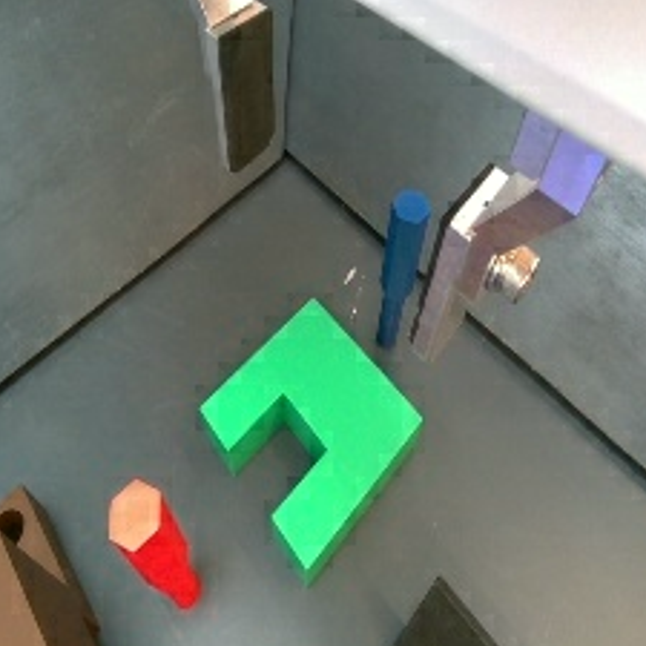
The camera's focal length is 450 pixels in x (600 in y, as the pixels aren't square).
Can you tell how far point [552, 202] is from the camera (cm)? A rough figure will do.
10 centimetres
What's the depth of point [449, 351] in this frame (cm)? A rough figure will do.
34 centimetres
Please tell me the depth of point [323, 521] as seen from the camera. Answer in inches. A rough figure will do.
10 inches
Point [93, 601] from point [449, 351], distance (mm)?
266 millimetres
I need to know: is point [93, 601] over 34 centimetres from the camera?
no
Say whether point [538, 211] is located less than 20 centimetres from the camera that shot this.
yes
